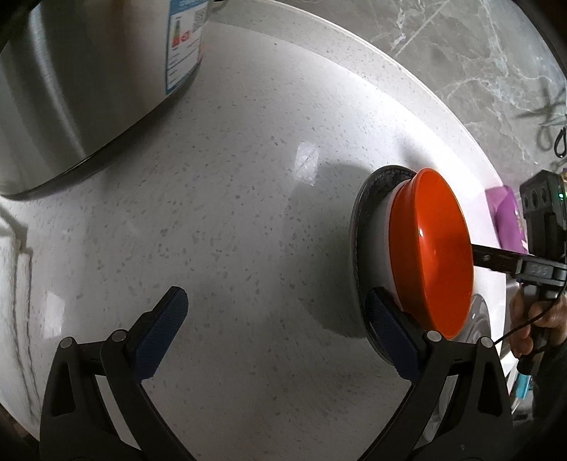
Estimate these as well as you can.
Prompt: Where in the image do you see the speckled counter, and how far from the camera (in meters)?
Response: [230, 212], 0.130 metres

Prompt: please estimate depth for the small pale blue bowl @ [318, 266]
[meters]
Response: I don't see the small pale blue bowl anywhere in the frame.

